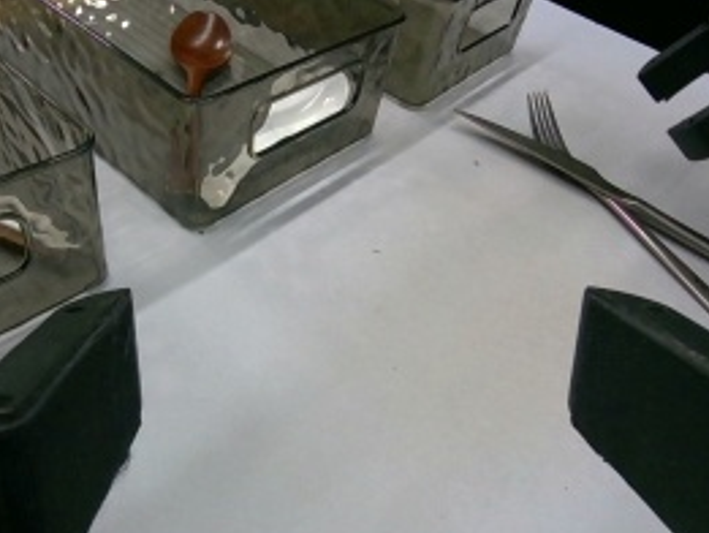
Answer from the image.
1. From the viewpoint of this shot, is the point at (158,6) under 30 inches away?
Yes
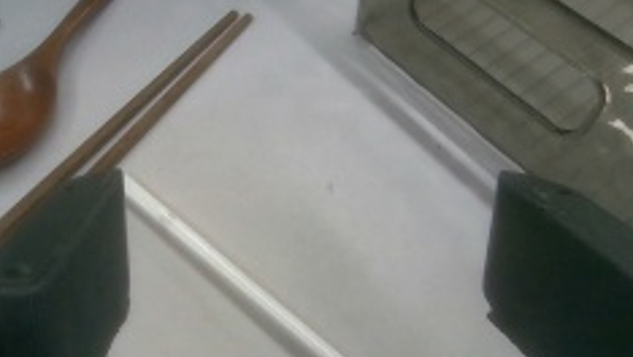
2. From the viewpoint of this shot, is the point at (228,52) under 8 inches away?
No
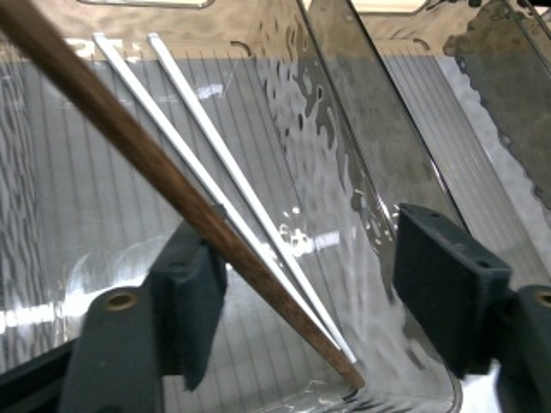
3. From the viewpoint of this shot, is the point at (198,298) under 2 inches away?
No
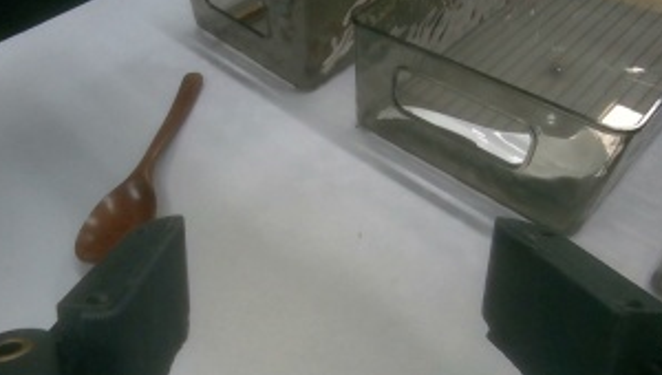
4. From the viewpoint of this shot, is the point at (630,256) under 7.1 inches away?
No
